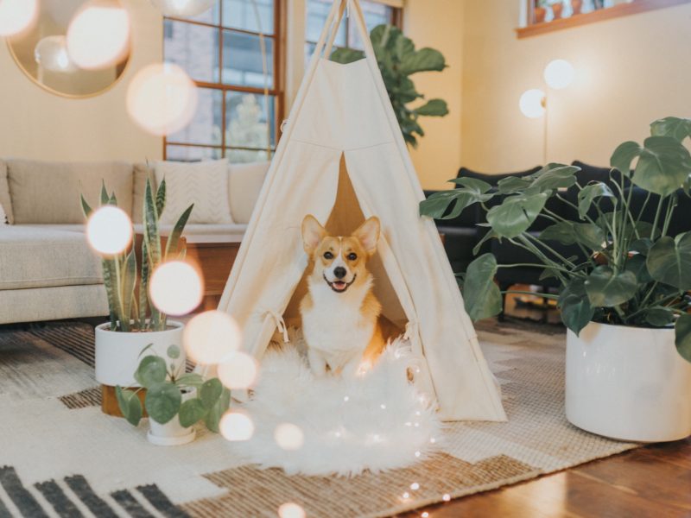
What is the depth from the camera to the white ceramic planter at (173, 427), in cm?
169.0
